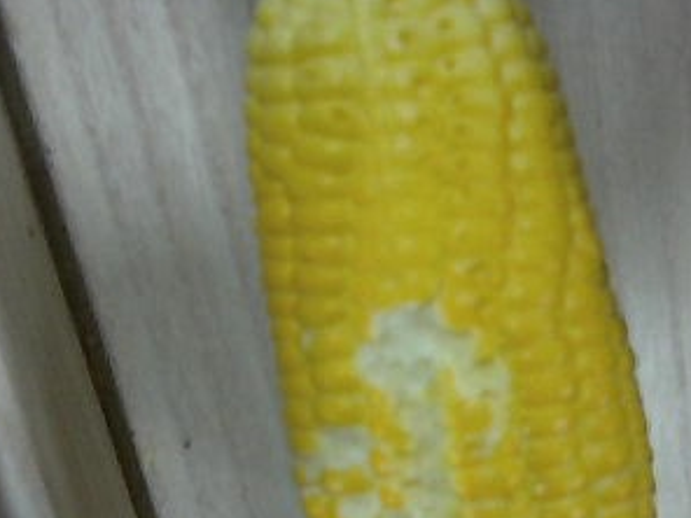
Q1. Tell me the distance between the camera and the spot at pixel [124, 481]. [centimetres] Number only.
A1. 20.6

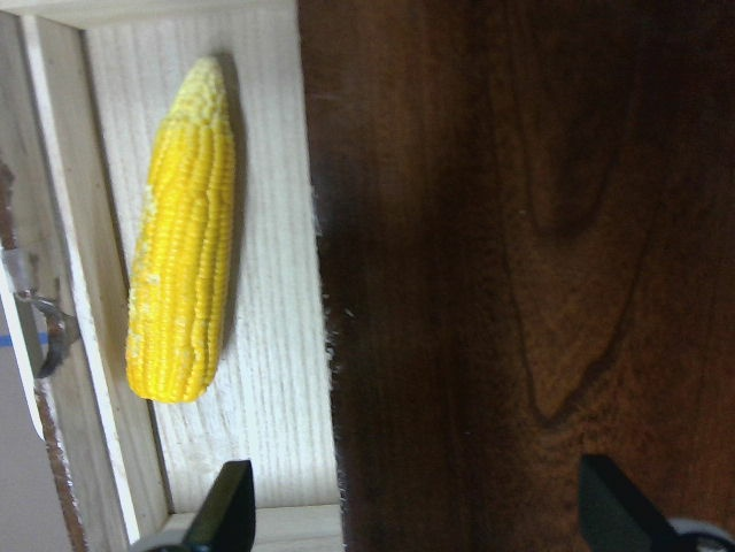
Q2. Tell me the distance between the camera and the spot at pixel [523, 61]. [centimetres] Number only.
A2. 20.9

